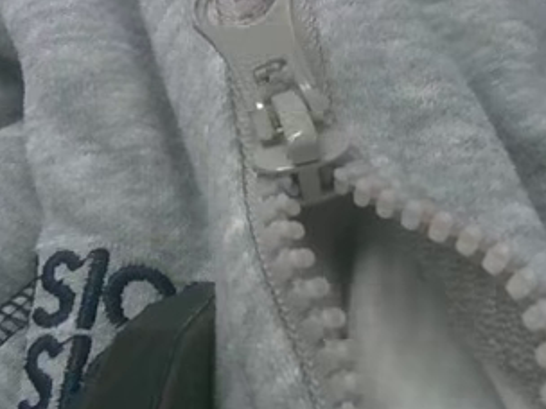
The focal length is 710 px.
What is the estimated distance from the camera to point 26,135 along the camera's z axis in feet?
0.357

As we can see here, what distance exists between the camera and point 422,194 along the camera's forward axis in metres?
0.084

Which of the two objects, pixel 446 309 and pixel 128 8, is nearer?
pixel 446 309

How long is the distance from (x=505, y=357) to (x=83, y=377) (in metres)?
0.052

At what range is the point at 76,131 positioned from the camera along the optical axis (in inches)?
4.15

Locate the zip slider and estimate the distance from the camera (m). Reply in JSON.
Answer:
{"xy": [282, 122], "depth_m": 0.091}

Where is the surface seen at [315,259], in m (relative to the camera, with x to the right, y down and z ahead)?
(0.005, 0.007, 0.084)

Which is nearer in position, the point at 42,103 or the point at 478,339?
the point at 478,339

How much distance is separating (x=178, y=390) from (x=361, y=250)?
28 mm

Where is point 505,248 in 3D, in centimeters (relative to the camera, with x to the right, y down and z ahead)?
(2.6, 0.5, 7.7)

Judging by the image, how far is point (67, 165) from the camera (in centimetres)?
10.3

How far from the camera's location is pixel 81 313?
0.094 m

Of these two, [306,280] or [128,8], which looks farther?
[128,8]

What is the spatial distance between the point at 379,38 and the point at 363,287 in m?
0.036

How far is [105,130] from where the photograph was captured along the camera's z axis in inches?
4.14

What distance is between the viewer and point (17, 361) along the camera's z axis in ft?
0.316

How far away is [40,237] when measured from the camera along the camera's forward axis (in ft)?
0.334
